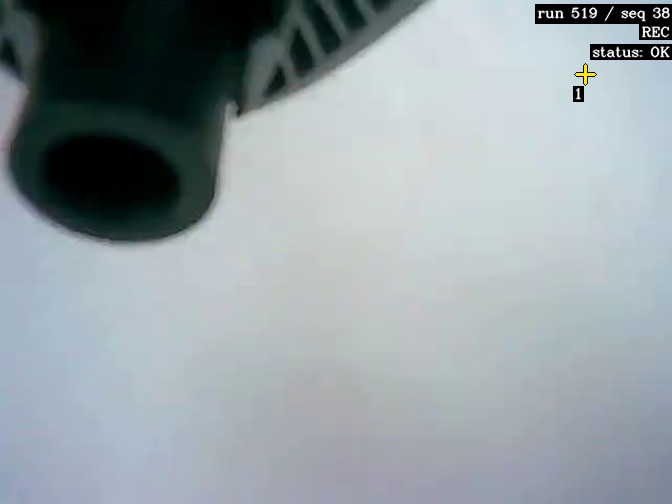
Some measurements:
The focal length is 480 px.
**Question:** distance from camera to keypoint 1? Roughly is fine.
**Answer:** ~159 mm

